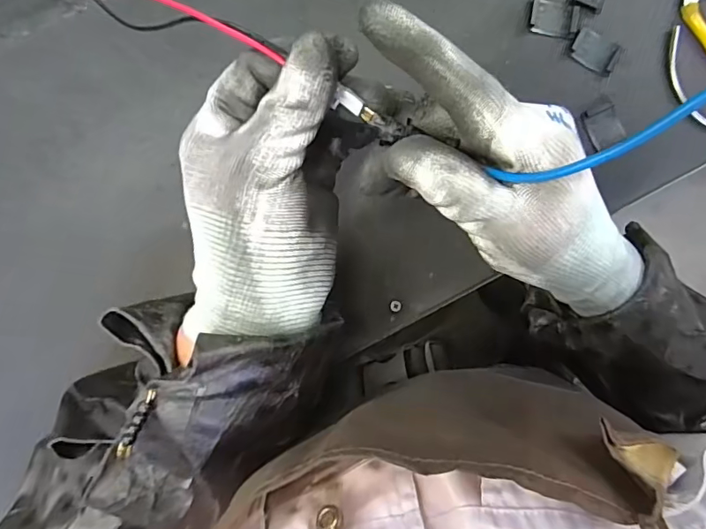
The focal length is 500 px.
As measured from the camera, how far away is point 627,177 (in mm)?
345

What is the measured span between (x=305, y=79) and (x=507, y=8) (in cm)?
22.2

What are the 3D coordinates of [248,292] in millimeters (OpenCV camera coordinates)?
(-41, 10, 220)

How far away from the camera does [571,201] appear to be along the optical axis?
194 millimetres

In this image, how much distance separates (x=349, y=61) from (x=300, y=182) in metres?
0.057

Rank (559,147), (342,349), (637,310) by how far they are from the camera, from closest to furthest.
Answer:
(559,147), (637,310), (342,349)

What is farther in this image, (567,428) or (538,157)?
(567,428)

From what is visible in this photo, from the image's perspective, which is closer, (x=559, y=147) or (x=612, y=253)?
(x=559, y=147)

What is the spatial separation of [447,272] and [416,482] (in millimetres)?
155

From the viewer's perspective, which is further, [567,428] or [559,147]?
[567,428]

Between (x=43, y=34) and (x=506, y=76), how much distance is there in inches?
12.88

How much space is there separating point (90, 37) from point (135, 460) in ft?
0.924

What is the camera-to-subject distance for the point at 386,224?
14.03 inches

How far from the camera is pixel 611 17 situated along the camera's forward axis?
1.062ft

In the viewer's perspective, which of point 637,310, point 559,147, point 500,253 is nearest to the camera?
point 559,147

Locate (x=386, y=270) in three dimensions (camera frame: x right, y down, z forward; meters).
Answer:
(0.027, 0.003, 0.360)

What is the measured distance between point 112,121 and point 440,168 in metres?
0.269

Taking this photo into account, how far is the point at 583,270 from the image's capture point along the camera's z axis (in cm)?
21.8

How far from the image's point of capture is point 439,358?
1.156 feet

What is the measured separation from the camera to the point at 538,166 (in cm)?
18.7

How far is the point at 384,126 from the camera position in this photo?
8.25 inches

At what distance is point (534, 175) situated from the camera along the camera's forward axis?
19.0cm

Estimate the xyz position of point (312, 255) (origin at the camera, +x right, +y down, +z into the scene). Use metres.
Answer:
(-0.016, -0.005, 0.235)
